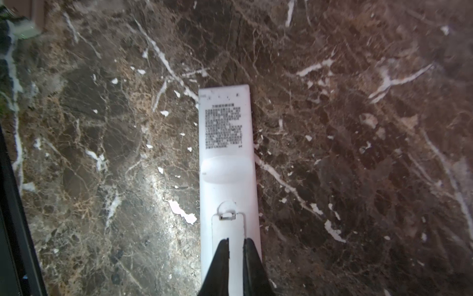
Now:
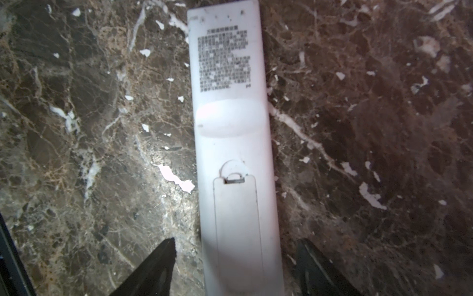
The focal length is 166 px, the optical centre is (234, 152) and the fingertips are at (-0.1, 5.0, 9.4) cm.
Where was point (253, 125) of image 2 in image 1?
[243, 175]
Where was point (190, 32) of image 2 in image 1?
[199, 104]
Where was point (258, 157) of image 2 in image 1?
[246, 199]
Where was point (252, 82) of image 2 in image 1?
[243, 143]
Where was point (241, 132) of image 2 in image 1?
[234, 180]
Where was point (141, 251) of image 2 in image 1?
[149, 273]
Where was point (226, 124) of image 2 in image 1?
[223, 173]
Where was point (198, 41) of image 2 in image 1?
[205, 112]
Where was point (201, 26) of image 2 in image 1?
[208, 102]
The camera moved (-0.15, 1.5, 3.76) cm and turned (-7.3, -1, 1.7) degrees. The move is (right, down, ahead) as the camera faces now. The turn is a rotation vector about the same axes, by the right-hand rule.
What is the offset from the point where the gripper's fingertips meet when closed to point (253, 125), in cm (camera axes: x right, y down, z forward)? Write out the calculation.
Same point in image 1: (243, 175)
Lens distortion: small, but non-square pixels can throw off triangulation
Depth by eye ≈ 9.9 cm
Right of the camera = (x - centre x) × depth / focal length = (253 - 234) × 9.9 / 166 = 1.1 cm
Down from the camera = (y - centre y) × depth / focal length = (125 - 152) × 9.9 / 166 = -1.6 cm
From the fingertips = (right, down, depth) - fingertips = (1.1, -1.6, 9.9) - (-0.1, 5.0, 9.4) = (1.2, -6.6, 0.5) cm
Is that point where the fingertips would close? no
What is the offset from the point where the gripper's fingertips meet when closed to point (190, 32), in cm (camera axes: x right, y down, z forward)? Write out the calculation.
Same point in image 1: (199, 104)
Lens distortion: small
With the camera's turn undone = (199, 104) rotated by (7.3, 1, -1.7) degrees = (199, 81)
Parallax in y = 81 - 32 = 49 px
Pixels from centre = 81 - 152 = -71 px
Depth = (focal length × move down - pixels from centre × move ahead) / parallax = (166 × 1.5 - (-71) × 3.76) / 49 = (249 - (-266.96)) / 49 = 515.96 / 49 = 10.5 cm
Right of the camera ≈ -2.8 cm
Down from the camera ≈ -7.1 cm
From the fingertips = (right, down, depth) - fingertips = (-2.8, -7.1, 10.5) - (-0.1, 5.0, 9.4) = (-2.7, -12.1, 1.1) cm
Is that point where the fingertips would close? no
